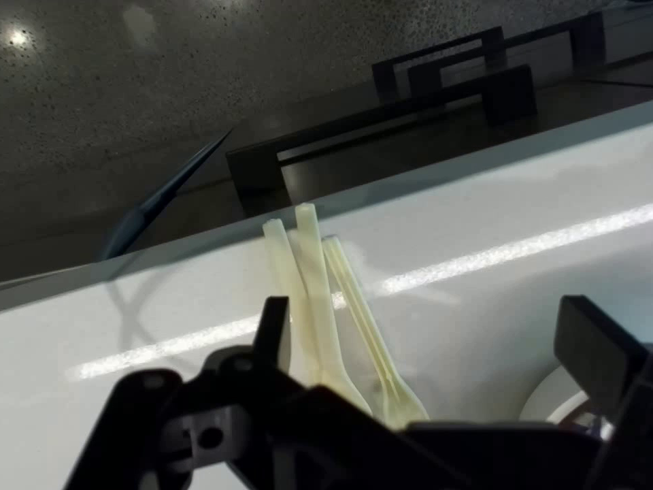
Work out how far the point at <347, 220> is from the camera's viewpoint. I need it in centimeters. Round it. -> Roughly 25cm from the viewpoint.
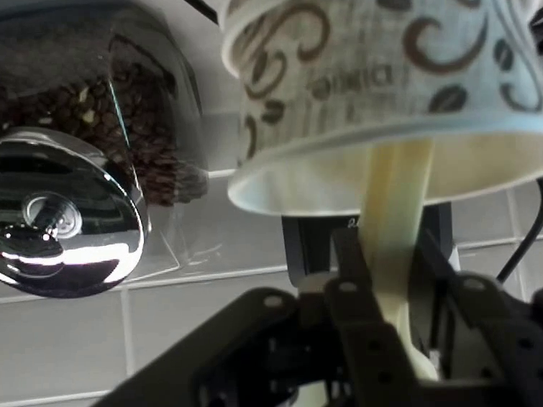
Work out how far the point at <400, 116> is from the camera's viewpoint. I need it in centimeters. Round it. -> Roughly 11cm from the viewpoint.
